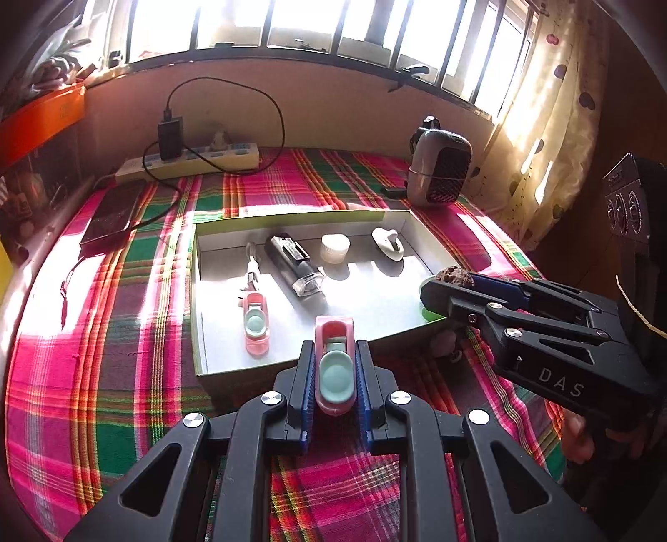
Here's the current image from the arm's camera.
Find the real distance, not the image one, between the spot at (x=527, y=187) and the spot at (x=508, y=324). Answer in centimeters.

80.6 centimeters.

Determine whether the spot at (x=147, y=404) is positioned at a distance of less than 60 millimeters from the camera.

No.

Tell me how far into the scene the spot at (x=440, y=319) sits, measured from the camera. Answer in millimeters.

183 millimeters.

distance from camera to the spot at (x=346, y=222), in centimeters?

27.1 centimeters.

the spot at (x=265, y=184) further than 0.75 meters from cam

No.

